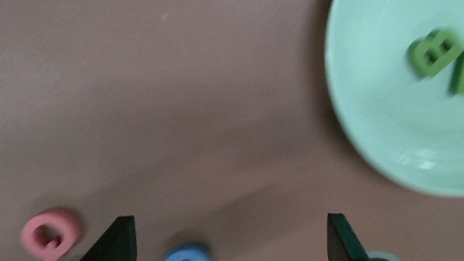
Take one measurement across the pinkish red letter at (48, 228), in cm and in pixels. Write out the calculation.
True size ≈ 3.2 cm
Edges: (35, 215), (69, 249)
Size in pixels = sqrt((69 - 35)^2 + (249 - 215)^2) = 48 px
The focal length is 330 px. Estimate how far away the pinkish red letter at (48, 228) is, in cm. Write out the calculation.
Distance from the camera = focal length * true size / size in pixels = 330 * 3.2 / 48 = 22.0 cm
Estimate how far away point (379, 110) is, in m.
0.22
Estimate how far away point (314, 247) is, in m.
0.24
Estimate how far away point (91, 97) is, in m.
0.21
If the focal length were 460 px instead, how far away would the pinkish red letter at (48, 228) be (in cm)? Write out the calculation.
Distance from the camera = focal length * true size / size in pixels = 460 * 3.2 / 48 = 30.7 cm
